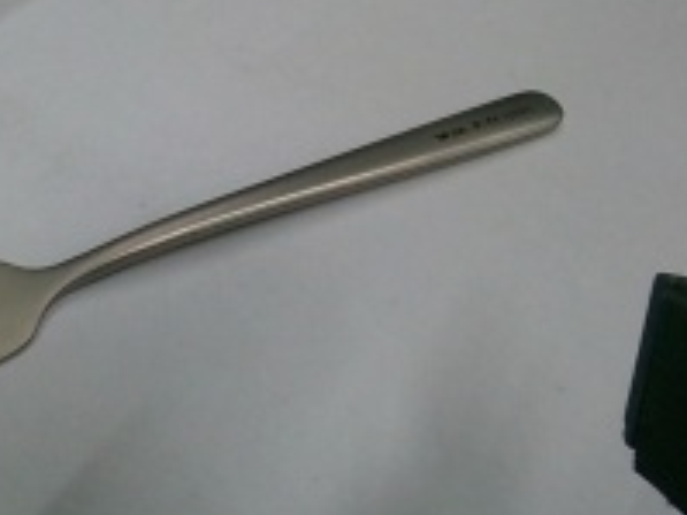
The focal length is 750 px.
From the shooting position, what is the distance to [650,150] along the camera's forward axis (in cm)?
19.8

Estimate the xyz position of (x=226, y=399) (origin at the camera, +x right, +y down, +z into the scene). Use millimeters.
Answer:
(-21, 26, 134)

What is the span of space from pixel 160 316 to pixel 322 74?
83 millimetres

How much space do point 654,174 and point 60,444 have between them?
0.488 feet

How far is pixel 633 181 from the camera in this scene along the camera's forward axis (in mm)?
190

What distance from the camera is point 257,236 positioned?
15.7 centimetres

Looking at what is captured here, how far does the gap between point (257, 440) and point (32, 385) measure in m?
0.041

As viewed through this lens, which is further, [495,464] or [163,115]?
[163,115]

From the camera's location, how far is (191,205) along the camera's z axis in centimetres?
15.9

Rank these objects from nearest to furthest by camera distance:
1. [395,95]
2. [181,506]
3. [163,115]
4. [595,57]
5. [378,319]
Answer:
1. [181,506]
2. [378,319]
3. [163,115]
4. [395,95]
5. [595,57]

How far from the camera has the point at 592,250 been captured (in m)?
0.175

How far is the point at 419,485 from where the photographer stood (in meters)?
0.133

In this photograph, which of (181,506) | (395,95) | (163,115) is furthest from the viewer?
(395,95)

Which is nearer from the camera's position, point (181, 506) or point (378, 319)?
point (181, 506)

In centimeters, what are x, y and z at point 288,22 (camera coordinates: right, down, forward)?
(-1.5, -6.3, 20.2)

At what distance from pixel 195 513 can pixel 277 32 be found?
128 mm

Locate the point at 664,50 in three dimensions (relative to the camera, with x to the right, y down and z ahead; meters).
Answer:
(0.086, -0.057, 0.226)

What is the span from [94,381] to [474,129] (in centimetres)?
10.6

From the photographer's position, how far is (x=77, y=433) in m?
0.123

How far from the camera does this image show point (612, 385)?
154 mm

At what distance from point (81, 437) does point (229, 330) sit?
0.034 meters

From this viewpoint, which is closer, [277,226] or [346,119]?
[277,226]

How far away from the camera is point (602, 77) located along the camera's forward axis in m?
0.213
